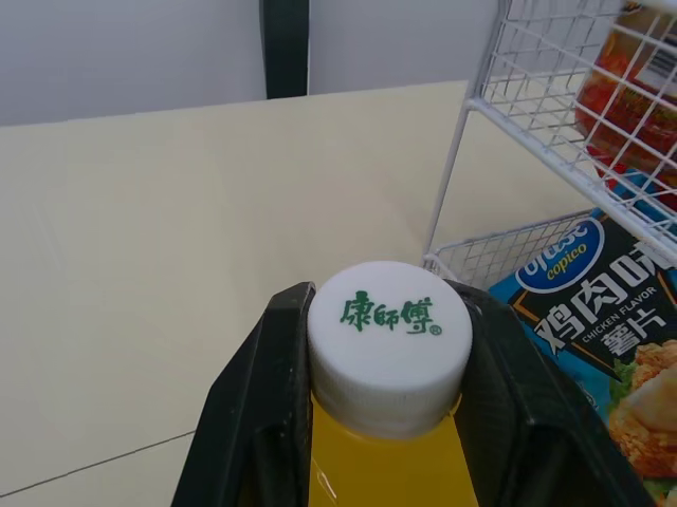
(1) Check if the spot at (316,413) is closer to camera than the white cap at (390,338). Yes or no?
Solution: No.
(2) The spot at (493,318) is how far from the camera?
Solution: I'd say 7.4 centimetres.
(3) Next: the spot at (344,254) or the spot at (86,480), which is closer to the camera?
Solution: The spot at (86,480) is closer.
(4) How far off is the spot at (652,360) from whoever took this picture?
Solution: The spot at (652,360) sits about 17.7 centimetres away.
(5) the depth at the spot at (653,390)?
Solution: Roughly 17.4 centimetres from the viewpoint.
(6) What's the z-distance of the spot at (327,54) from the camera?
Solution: 66.9 centimetres from the camera.
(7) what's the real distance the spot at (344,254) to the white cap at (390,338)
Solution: roughly 26.0 centimetres
